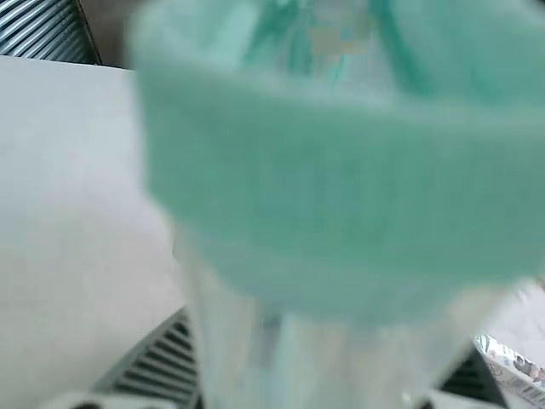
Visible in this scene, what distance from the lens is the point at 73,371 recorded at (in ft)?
0.641

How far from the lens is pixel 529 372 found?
0.747ft

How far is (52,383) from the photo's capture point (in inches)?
7.54

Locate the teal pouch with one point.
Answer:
(341, 196)

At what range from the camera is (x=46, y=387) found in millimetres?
190
